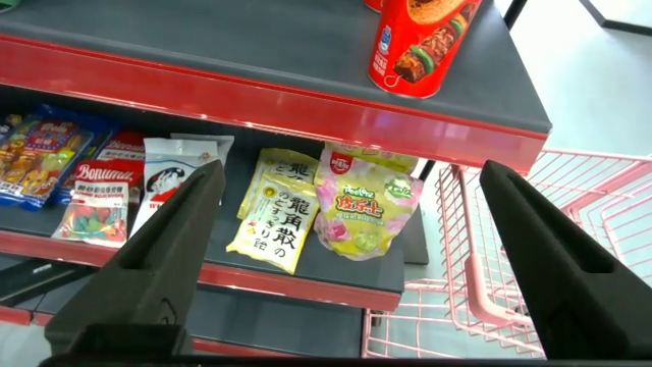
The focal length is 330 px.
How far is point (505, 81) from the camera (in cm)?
31.3
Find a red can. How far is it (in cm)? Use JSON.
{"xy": [423, 41], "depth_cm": 23.7}
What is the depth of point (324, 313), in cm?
96.5
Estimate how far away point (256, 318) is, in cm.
93.7
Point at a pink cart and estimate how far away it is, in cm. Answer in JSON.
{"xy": [480, 290], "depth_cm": 40.7}
